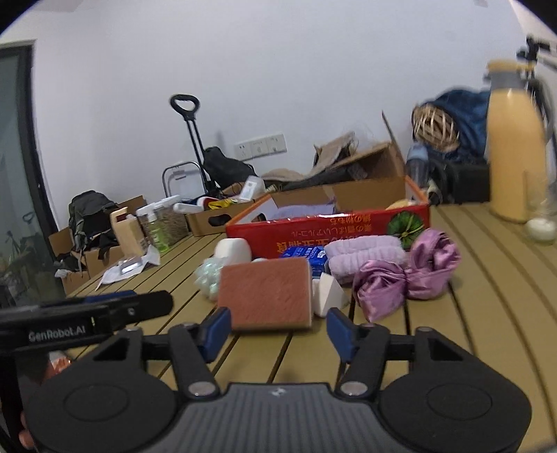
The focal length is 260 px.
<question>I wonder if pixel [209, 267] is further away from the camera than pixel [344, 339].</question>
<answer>Yep.</answer>
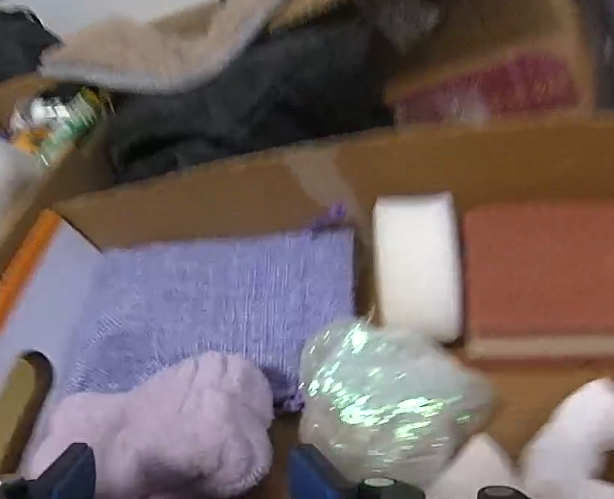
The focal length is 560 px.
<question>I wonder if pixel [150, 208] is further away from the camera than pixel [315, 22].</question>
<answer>Nope.</answer>
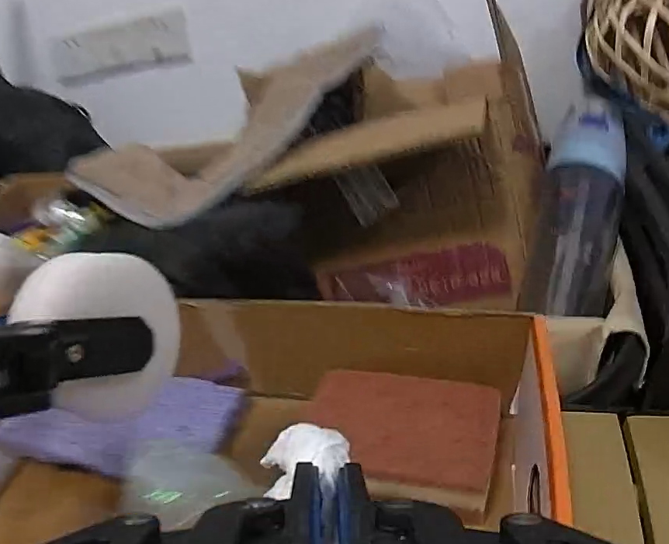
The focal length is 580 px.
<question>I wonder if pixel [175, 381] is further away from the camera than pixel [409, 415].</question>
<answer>Yep.</answer>
